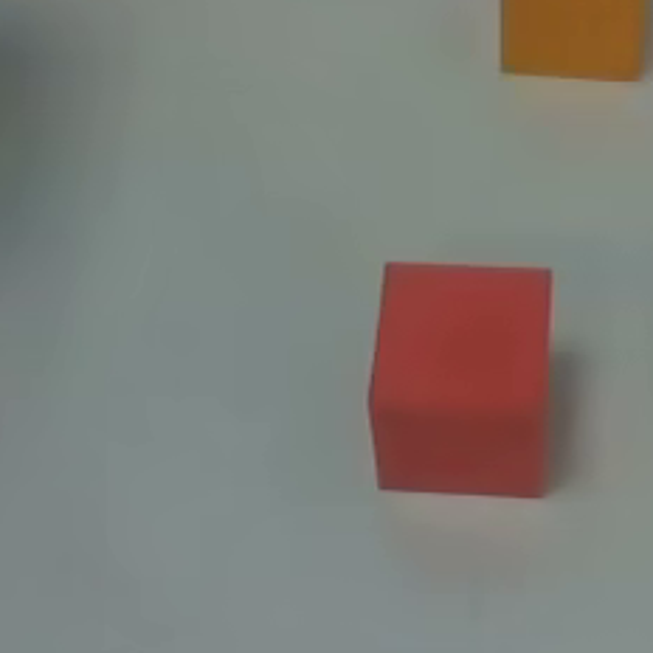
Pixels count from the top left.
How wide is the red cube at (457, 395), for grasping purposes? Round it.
4 cm
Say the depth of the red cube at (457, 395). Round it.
38 cm
